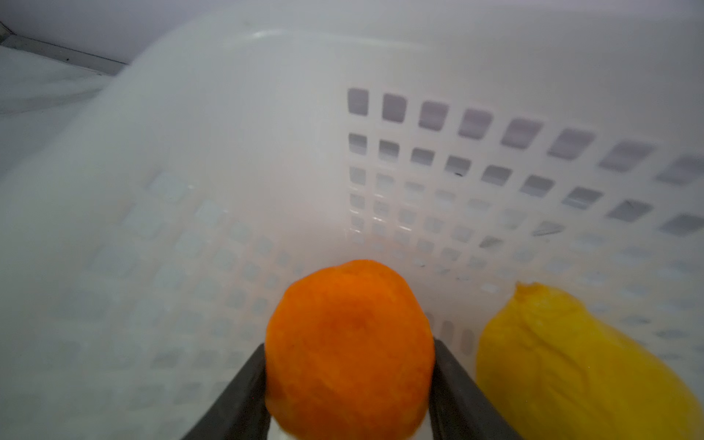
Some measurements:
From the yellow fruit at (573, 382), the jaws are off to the left as seen in the photo.
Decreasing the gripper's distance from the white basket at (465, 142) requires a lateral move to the right.
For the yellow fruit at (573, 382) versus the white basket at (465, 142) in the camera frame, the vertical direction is down.
